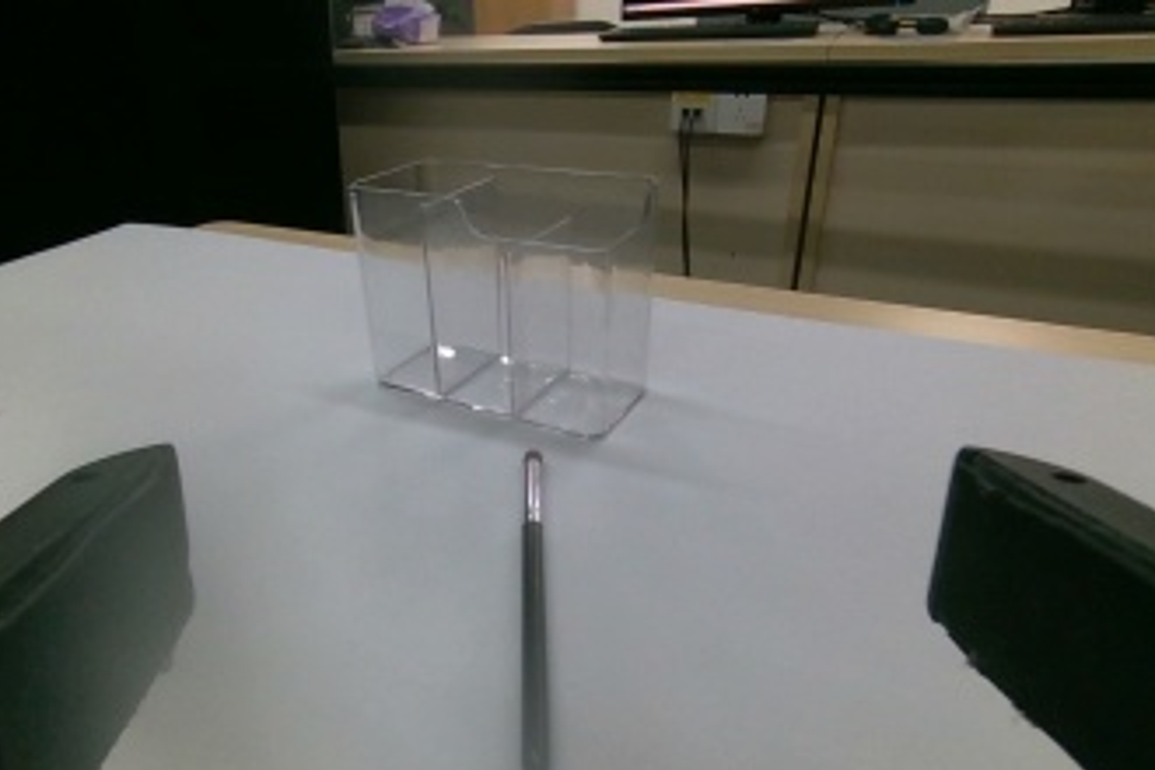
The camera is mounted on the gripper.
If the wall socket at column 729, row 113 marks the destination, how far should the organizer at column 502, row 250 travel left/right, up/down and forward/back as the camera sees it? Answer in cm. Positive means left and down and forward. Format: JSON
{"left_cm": -43.9, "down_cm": -49.4, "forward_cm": 109.1}

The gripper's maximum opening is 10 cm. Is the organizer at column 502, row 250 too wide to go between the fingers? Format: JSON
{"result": true}

